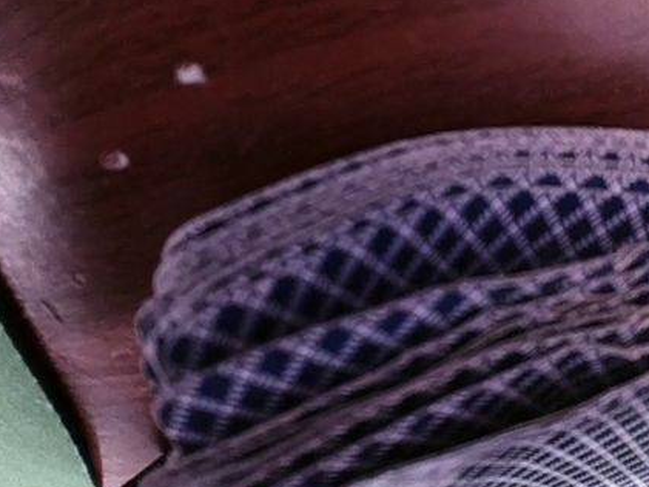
Depth-wise, which is further back, the surface at <54, 125> or the surface at <67, 361>? -> the surface at <67, 361>
Quick one: depth of the surface at <127, 458>? No need to be exact. -> 98 mm
Need to know the nearer one: the surface at <36, 472> or the surface at <76, 219>. -> the surface at <76, 219>
The surface at <201, 452> — depth? No need to be exact. -> 41 mm
Please report the distance between the lens and the surface at <430, 114>. No need to be exact. -> 46 mm
Next, the distance between the surface at <67, 361> and the surface at <430, 114>. No need to be exact. -> 61 mm
